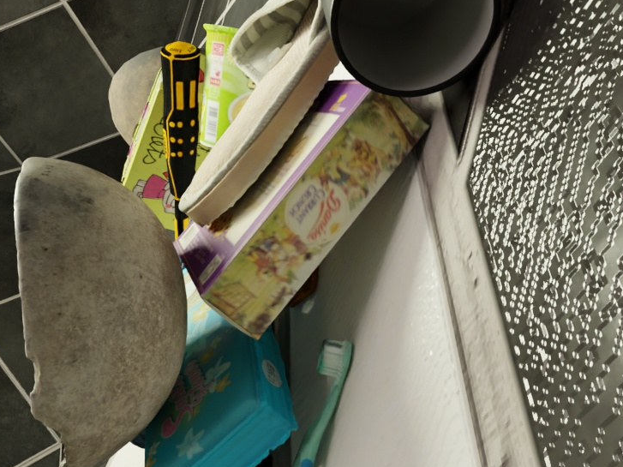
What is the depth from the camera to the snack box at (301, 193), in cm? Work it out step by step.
Edges: (394, 96), (211, 307)
True size across the view ≈ 16.5 cm
Apparent size = √((394 - 211)² + (307 - 96)²) = 279 px
Focal length ≈ 790 px
Distance = focal length · true size / apparent size = 790 · 16.5 / 279 = 46.7 cm
